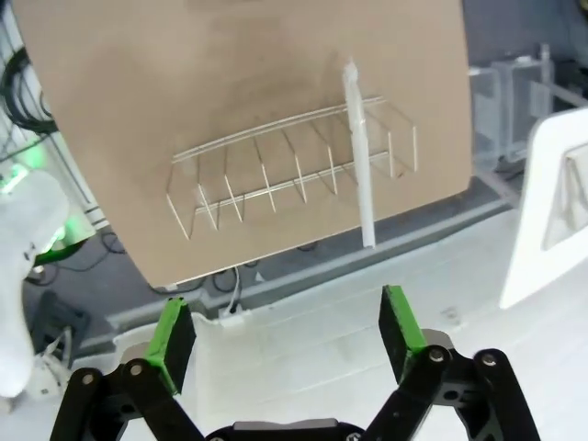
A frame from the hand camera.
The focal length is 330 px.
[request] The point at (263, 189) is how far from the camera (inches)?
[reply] 18.7 inches
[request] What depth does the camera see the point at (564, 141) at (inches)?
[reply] 22.6 inches
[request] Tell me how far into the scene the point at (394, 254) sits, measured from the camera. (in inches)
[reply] 73.2 inches
